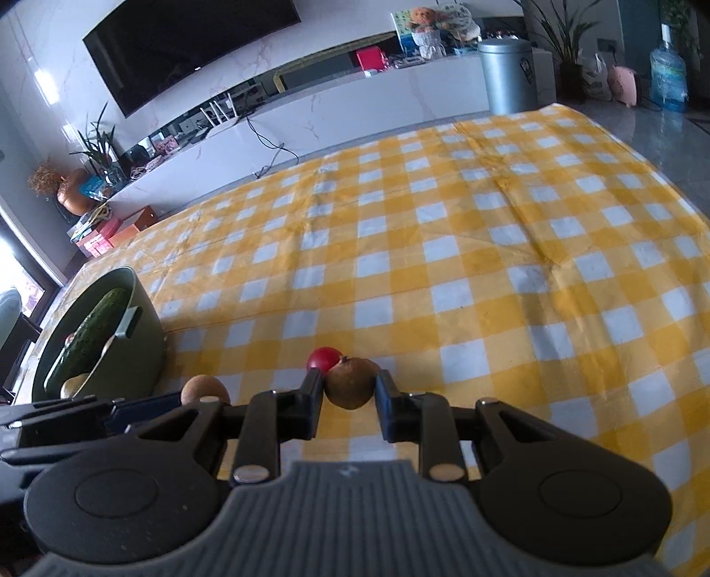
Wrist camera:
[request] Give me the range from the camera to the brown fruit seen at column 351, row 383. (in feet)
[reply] 0.5 ft
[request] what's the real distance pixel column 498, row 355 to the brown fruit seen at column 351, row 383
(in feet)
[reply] 0.4 ft
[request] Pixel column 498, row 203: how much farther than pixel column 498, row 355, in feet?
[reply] 0.3 ft
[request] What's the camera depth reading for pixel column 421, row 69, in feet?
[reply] 4.2 ft
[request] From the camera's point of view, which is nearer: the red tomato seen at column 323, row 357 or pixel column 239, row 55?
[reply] The red tomato seen at column 323, row 357
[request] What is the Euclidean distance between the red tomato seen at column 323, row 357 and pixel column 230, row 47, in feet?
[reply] 6.0 ft
